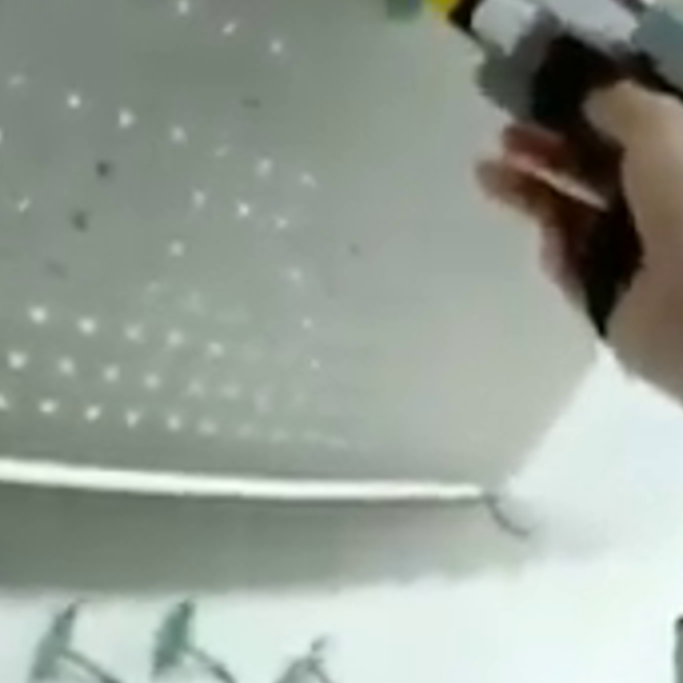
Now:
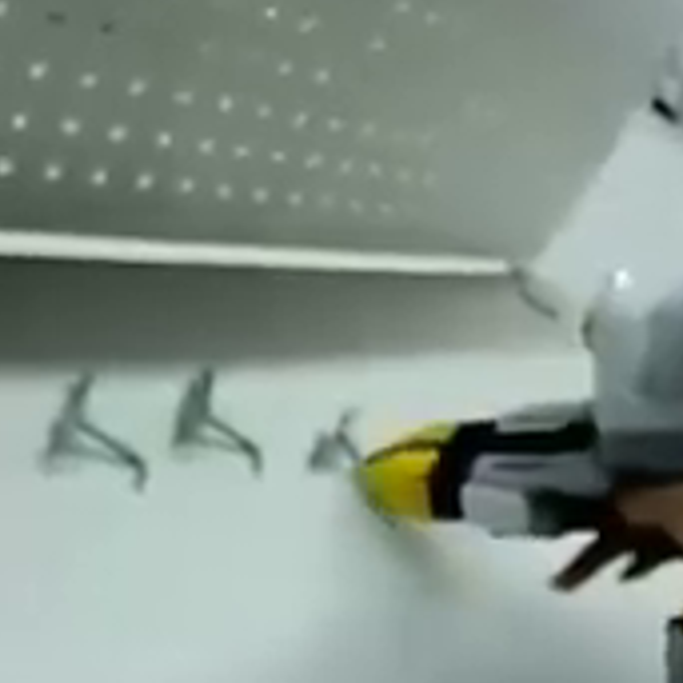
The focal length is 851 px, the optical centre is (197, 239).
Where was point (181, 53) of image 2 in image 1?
[175, 300]
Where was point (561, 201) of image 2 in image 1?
[535, 424]
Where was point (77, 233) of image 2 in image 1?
[67, 462]
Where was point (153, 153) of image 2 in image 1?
[143, 391]
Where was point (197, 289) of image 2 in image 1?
[180, 518]
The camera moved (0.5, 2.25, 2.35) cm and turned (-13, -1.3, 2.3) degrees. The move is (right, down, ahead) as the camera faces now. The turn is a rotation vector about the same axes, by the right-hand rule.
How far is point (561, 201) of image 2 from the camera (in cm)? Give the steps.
Same point in image 1: (535, 424)
Lens distortion: too large to triangulate
Depth by eye ≈ 63.5 cm
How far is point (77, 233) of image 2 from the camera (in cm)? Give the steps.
Same point in image 1: (67, 462)
Lens distortion: too large to triangulate
Depth by eye ≈ 43.9 cm
